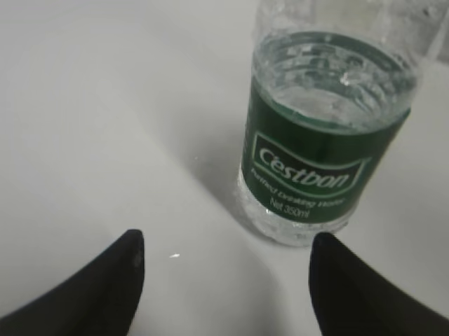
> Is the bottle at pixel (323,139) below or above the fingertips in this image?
above
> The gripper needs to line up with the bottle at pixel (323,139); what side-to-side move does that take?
2.9 centimeters to the right
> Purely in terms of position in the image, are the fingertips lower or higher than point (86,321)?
higher
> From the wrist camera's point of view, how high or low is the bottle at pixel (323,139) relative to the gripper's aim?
3.9 centimeters up
